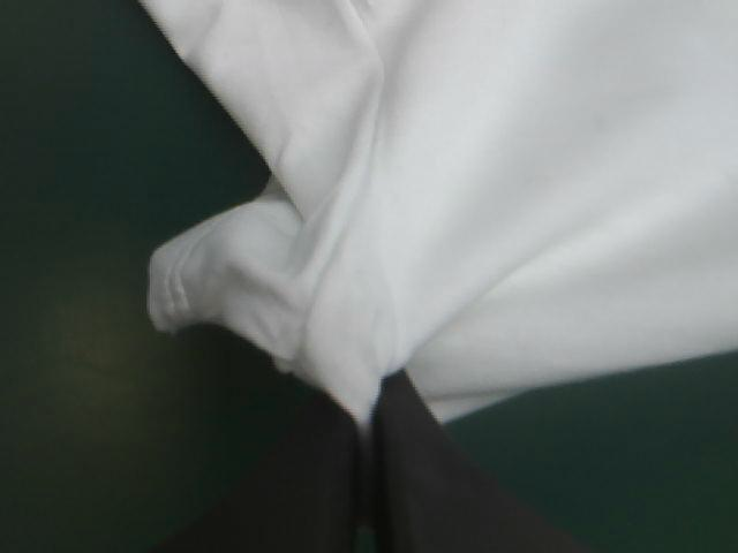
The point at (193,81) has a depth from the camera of 200 mm.
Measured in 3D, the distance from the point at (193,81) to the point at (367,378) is 140 mm.
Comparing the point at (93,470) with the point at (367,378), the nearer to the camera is the point at (367,378).
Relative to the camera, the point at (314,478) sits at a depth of 74 mm.
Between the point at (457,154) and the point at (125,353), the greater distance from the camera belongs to the point at (125,353).
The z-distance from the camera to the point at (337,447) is 82 mm.
